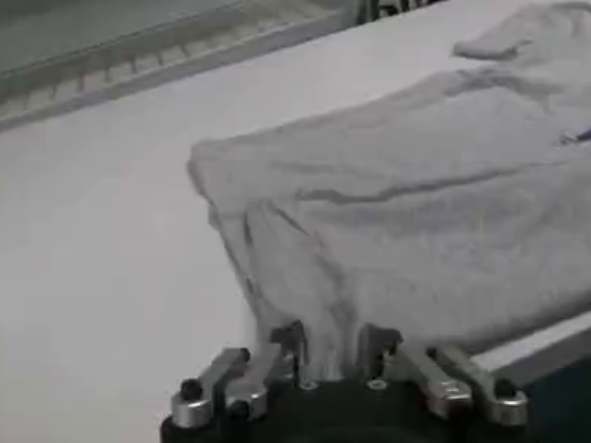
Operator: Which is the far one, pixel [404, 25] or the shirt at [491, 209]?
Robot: pixel [404, 25]
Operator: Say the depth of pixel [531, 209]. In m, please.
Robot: about 0.279 meters
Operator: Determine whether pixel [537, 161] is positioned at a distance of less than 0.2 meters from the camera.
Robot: no
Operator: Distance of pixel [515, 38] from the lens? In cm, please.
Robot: about 53.6 centimeters
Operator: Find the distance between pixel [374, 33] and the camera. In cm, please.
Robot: about 66.8 centimeters
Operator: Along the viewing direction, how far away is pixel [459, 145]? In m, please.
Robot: about 0.380 meters
